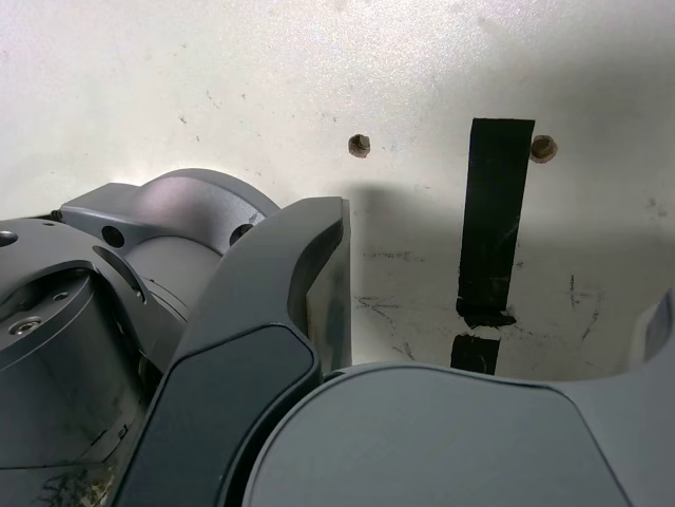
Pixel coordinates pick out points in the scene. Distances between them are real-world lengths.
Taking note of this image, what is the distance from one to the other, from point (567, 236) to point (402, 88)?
0.253 ft

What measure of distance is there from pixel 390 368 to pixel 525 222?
0.346ft

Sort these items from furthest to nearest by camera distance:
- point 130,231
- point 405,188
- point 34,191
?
point 34,191, point 130,231, point 405,188

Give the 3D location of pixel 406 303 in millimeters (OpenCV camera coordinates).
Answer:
(31, 21, 179)

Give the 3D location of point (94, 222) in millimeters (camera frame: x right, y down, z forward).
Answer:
(-106, -14, 180)

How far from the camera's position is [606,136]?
125mm

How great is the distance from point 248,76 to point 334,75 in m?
0.034

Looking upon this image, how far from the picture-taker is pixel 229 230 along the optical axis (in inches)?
6.75

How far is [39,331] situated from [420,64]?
0.131 meters

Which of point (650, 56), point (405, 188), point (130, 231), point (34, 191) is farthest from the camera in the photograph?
point (34, 191)

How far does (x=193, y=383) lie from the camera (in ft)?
0.224

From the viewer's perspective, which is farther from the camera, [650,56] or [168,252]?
[168,252]

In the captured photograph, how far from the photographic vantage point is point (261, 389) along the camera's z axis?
0.216 ft

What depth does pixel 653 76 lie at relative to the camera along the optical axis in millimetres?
115

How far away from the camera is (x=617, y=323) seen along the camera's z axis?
6.02 inches

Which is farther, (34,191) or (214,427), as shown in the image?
(34,191)

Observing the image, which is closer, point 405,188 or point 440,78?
point 440,78

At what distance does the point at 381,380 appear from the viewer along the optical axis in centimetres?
6.2

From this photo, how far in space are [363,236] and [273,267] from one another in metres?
0.084

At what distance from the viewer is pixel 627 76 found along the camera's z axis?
4.59 inches

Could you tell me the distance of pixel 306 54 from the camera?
5.55 inches

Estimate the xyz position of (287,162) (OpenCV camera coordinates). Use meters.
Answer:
(-0.019, -0.037, 0.164)

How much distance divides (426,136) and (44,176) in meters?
0.196
